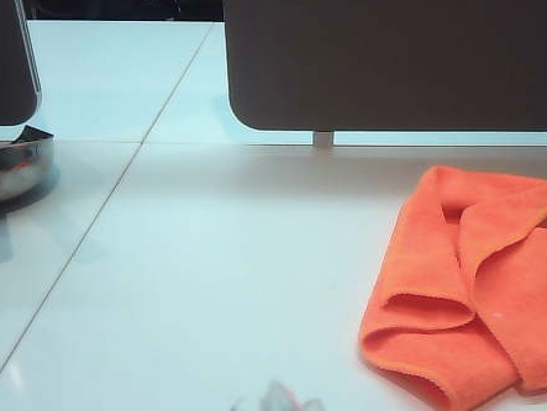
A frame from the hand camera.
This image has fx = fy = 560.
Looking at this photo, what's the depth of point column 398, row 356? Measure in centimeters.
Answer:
30.8 cm.
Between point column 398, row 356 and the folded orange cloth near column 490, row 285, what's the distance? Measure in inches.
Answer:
3.8 in.
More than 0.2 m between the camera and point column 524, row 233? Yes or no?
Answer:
Yes.
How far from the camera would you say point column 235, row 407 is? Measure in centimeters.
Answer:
29.7 cm.
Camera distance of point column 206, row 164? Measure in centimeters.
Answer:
58.0 cm.
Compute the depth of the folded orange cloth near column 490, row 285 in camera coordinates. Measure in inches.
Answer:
14.2 in.
